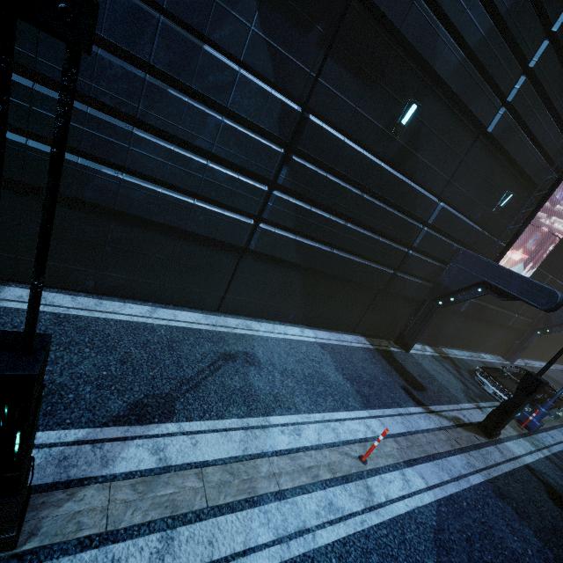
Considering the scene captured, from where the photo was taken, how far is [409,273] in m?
11.0

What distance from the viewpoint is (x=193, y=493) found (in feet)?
13.4

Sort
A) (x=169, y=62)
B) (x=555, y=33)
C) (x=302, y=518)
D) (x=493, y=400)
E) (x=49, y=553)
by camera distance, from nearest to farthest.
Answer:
(x=49, y=553) → (x=302, y=518) → (x=169, y=62) → (x=555, y=33) → (x=493, y=400)

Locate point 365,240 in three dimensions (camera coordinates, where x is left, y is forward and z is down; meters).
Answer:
(-2.75, 9.22, -1.34)

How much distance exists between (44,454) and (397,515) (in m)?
5.87

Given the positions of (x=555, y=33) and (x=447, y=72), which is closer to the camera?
(x=447, y=72)

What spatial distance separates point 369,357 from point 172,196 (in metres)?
8.52

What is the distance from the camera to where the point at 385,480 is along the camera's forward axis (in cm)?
584

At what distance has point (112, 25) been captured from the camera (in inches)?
183

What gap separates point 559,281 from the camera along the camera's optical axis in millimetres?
17031

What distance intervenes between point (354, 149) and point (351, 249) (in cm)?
300

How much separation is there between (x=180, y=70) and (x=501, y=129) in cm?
985

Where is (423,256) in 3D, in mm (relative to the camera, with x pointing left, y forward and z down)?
(-5500, 10898, -971)

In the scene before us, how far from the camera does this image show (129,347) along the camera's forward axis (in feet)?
19.6

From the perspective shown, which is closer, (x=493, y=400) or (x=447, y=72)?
(x=447, y=72)

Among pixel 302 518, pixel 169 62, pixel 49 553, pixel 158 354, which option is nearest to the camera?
pixel 49 553

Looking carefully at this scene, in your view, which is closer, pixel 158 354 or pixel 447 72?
pixel 158 354

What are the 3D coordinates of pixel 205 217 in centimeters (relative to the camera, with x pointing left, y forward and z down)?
(185, 683, -155)

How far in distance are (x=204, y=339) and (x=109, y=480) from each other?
3656 mm

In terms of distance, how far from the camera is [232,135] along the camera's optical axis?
616 cm

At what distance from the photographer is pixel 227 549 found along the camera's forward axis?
3.71 m

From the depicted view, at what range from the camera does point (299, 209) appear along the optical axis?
7715 millimetres

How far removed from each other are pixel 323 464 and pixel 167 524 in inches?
116
